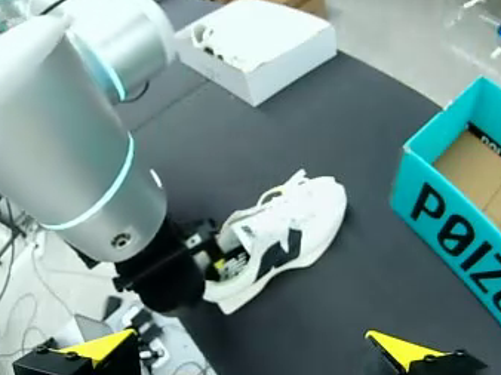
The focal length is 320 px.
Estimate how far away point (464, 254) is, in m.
0.390
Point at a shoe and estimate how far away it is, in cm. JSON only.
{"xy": [285, 233], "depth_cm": 45.5}
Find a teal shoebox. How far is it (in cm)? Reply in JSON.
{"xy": [492, 188], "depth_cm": 47.4}
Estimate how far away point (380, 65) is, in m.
1.761
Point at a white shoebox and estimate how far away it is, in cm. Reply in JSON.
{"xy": [255, 46], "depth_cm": 66.4}
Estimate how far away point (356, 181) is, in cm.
55.7
